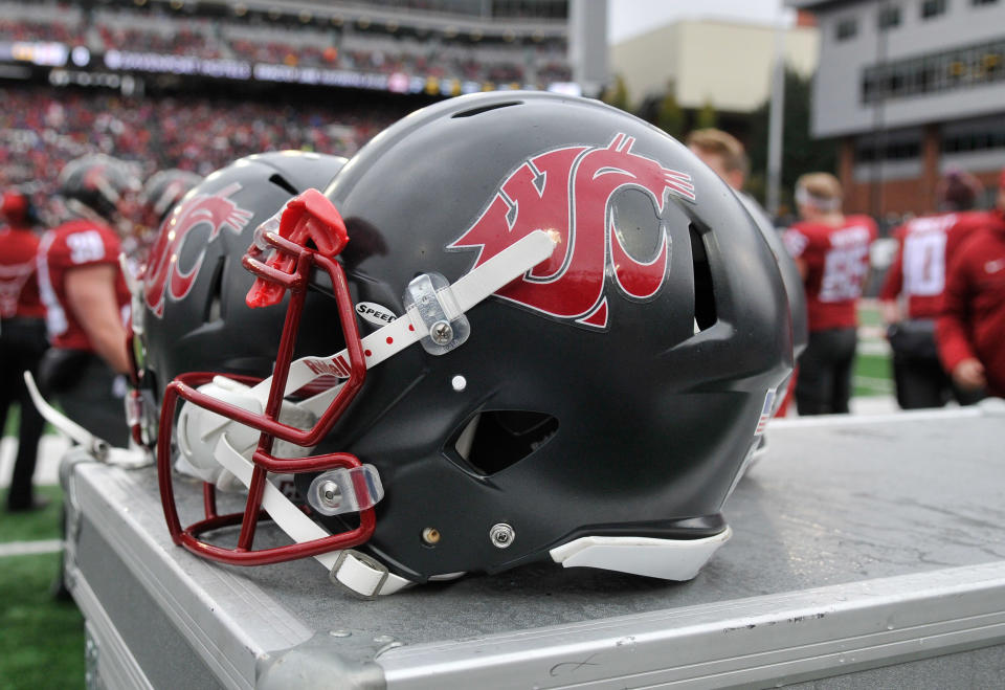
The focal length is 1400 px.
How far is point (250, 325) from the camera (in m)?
0.82
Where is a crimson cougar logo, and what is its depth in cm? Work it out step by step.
Pixel: (577, 226)
Endpoints: (476, 264), (684, 174)
Apparent size = √((684 - 476)² + (264 - 174)²) = 227 px
Actual size ≈ 11.4 cm
Depth = focal length · actual size / apparent size = 1400 · 11.4 / 227 = 70.3 cm
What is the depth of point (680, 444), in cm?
72.0
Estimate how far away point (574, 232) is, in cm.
70.6
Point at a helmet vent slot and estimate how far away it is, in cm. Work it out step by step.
Pixel: (701, 283)
Endpoints: (693, 223), (707, 328)
Apparent size = √((707 - 693)² + (328 - 223)²) = 106 px
Actual size ≈ 5.6 cm
Depth = focal length · actual size / apparent size = 1400 · 5.6 / 106 = 74.0 cm
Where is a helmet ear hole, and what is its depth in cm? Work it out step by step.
Pixel: (500, 439)
Endpoints: (449, 454), (557, 421)
Apparent size = √((557 - 449)² + (454 - 421)²) = 113 px
Actual size ≈ 6.1 cm
Depth = focal length · actual size / apparent size = 1400 · 6.1 / 113 = 75.6 cm
